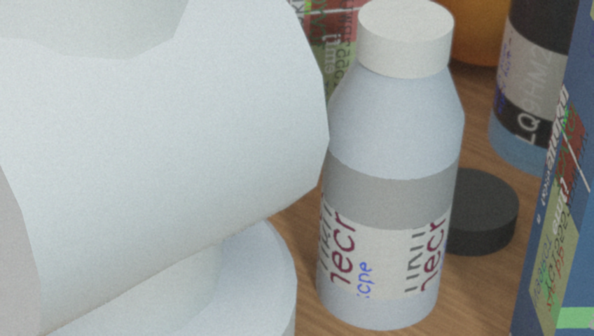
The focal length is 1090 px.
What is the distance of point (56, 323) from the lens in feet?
0.94

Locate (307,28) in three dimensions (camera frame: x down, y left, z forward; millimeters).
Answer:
(-58, -4, 450)

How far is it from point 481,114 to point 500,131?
0.03 meters

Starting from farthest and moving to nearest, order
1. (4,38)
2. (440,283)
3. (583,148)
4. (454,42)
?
1. (454,42)
2. (440,283)
3. (583,148)
4. (4,38)

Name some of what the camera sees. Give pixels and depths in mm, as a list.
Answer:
- bottle (389, 169): 348 mm

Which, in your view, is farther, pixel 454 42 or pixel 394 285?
pixel 454 42

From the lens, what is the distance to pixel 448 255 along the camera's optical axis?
42.5 centimetres

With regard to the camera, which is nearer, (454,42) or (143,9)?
(143,9)

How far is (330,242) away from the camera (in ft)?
1.25

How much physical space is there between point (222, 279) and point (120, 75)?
99 millimetres

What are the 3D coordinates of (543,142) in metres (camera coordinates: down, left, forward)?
(-0.011, -0.104, 0.458)

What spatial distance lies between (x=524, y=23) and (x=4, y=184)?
0.818 feet

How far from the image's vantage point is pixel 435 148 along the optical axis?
1.136ft

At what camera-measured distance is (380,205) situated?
1.170 ft

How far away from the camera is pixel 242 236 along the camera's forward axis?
375 mm

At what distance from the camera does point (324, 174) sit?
0.37m

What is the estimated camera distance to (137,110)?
282 millimetres

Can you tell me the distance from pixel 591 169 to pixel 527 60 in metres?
0.15
